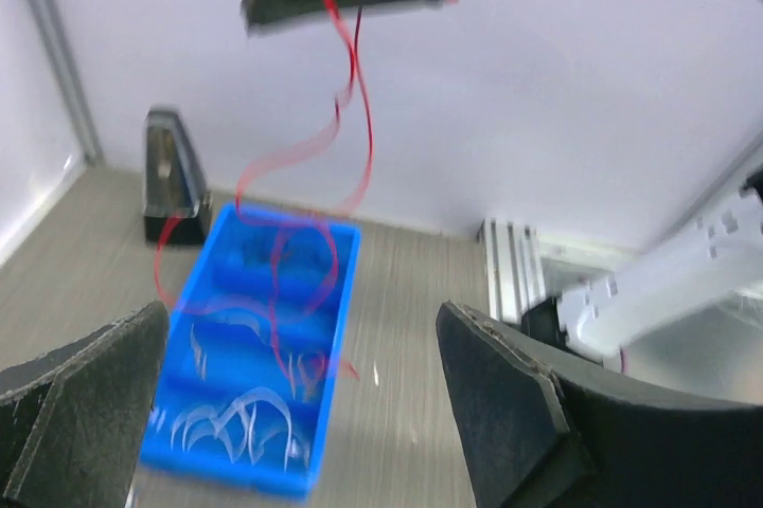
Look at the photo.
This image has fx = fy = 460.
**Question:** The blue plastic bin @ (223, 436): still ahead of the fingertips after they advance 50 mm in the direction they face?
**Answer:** Yes

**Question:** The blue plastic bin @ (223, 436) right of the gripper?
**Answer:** No

